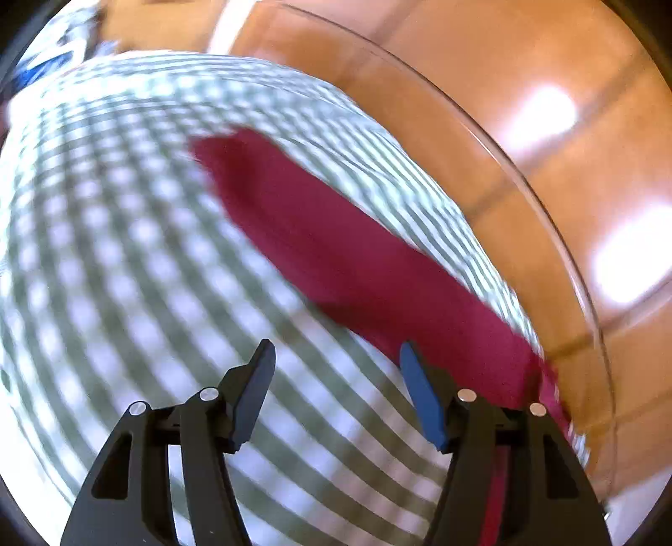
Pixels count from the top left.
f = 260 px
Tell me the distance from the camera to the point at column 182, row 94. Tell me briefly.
Roughly 19.4 centimetres from the viewpoint.
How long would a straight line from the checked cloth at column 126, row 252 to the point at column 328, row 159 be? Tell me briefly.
roughly 22.1 centimetres
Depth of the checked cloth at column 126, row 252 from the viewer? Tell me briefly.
About 11.1 centimetres from the camera.
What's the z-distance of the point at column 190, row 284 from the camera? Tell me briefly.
About 12.7 centimetres from the camera.
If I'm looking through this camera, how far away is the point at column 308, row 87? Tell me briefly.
35.0 centimetres from the camera.
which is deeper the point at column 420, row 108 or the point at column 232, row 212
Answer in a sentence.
I'd go with the point at column 420, row 108.
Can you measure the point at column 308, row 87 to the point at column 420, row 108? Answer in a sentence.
It comes to 21.0 centimetres.
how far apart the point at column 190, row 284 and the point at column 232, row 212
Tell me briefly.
approx 6.1 centimetres
